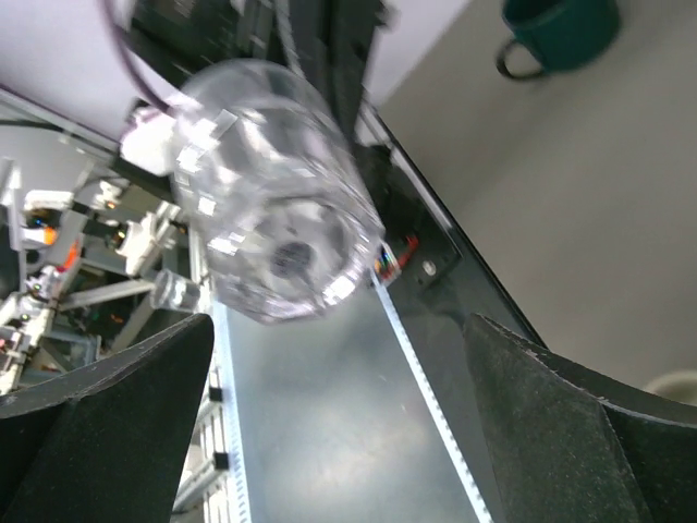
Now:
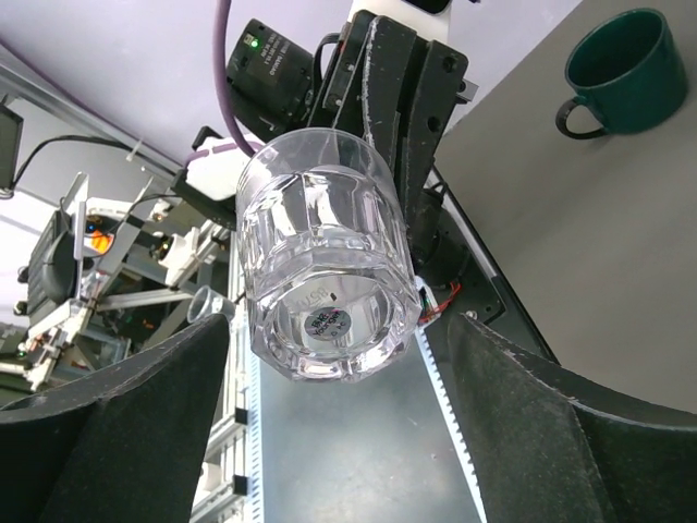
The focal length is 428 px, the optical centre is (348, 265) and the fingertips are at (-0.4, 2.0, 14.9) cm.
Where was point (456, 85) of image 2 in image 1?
[374, 5]
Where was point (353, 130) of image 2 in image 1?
[278, 61]
